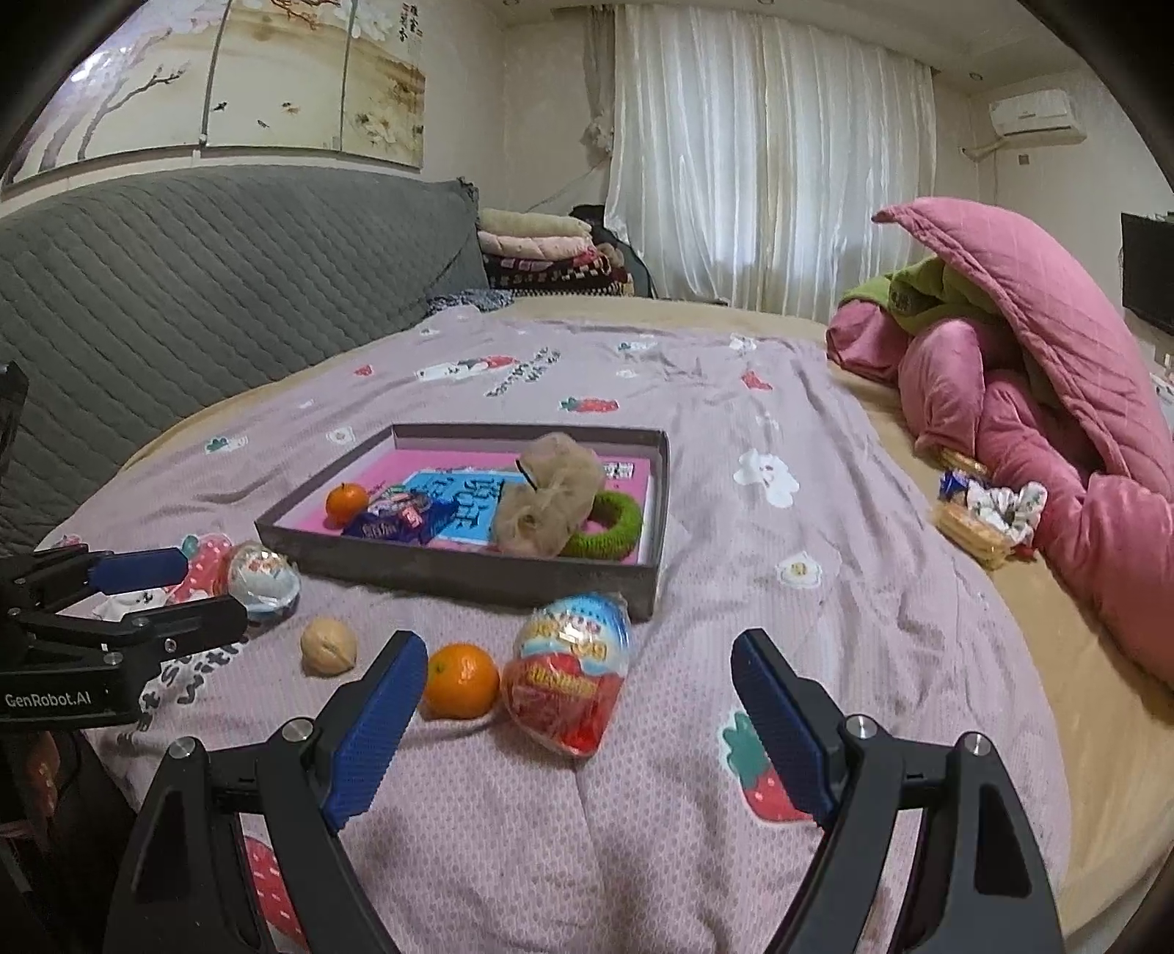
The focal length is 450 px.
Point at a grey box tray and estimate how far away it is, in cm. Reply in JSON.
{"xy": [456, 573], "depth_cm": 26.0}
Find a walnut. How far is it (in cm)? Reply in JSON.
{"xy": [329, 644], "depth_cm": 21.3}
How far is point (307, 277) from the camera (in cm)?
85.5
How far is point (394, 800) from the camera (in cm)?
15.5
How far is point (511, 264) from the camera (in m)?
1.81
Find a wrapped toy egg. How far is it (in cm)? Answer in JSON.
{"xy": [573, 683], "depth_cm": 17.3}
